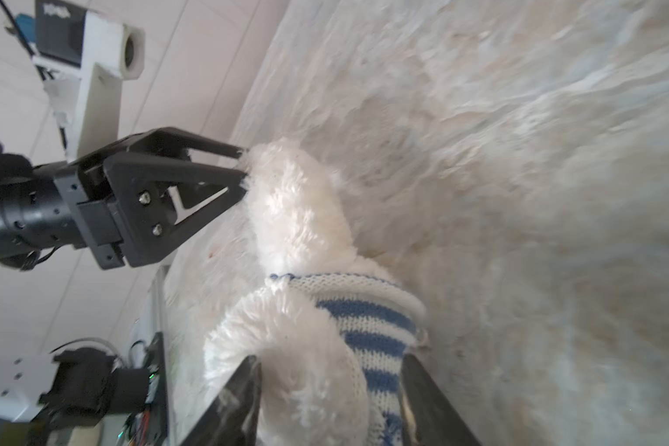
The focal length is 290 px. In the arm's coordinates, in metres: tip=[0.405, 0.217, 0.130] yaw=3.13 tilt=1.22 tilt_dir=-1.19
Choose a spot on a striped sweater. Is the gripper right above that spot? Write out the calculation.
Striped sweater: pixel (375, 312)
Where the gripper would land: (350, 375)
Error right in the picture ≈ 0.002 m
Error up in the picture ≈ 0.022 m
Picture right, in the arm's axes = (cos(yaw), sin(yaw)) = (cos(3.13), sin(3.13)) = (-1.000, 0.012)
Picture up, in the arm's axes = (-sin(yaw), cos(yaw)) = (-0.012, -1.000)
Move = error right · picture right + error up · picture up = 0.002 · (-1.000, 0.012) + 0.022 · (-0.012, -1.000) = (-0.002, -0.022) m
New position = tip + move = (0.405, 0.217) + (-0.002, -0.022) = (0.403, 0.195) m
Length of the move = √((-0.002)² + (-0.022)²) = 0.022 m
Lined up (within 0.02 m)? 0.022 ≥ 0.02, so no
